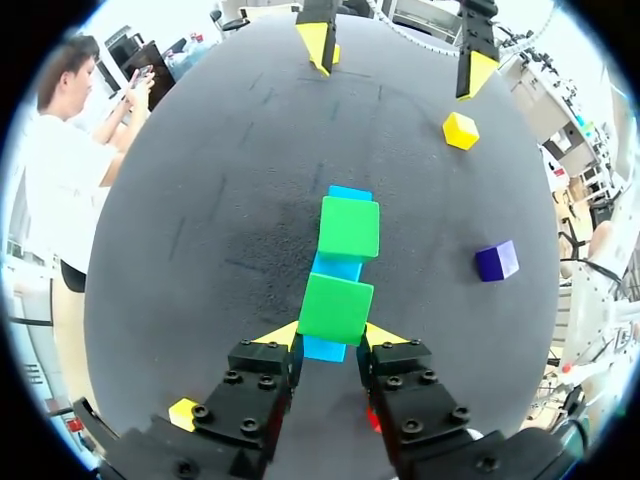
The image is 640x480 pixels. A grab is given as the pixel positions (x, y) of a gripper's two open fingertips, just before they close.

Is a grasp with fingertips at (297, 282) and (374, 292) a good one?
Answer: No

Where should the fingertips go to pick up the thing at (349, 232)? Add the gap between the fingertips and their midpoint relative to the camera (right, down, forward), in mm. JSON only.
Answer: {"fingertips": [[302, 235], [382, 244]], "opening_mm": 52, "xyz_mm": [9, -3, 135]}

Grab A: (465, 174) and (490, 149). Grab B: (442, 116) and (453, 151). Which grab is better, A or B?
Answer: B

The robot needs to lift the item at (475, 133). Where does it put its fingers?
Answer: [[447, 114], [465, 160]]

